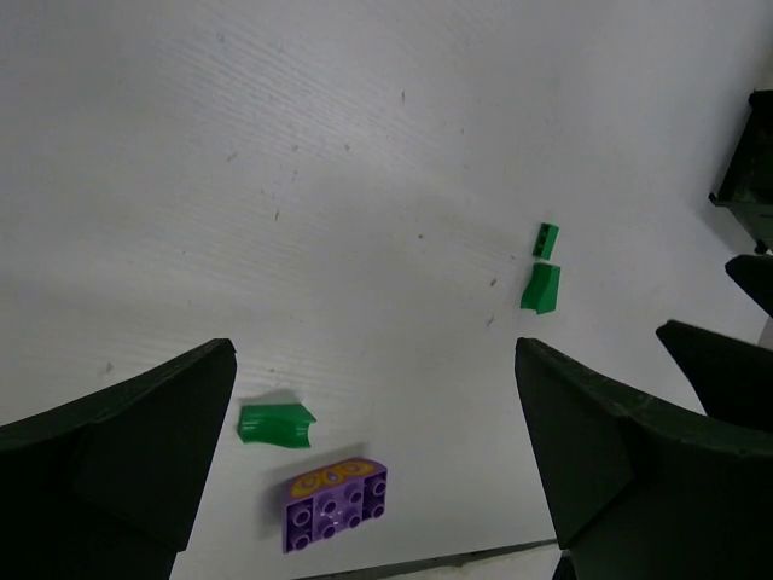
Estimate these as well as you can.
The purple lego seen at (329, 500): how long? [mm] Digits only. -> 59
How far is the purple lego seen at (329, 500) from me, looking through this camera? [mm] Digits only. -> 247
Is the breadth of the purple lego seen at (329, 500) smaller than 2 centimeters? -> no
